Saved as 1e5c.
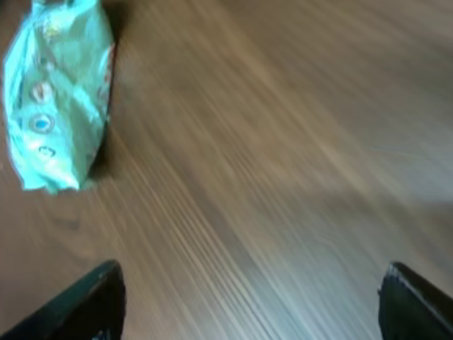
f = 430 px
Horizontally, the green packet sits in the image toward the left.
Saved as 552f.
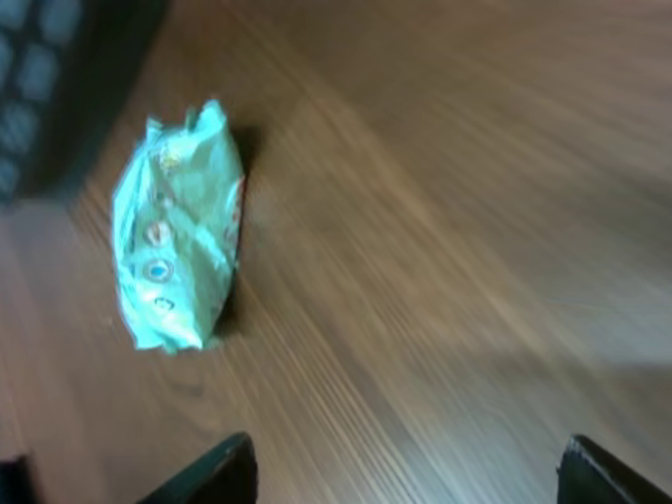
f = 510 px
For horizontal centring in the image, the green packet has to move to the right.
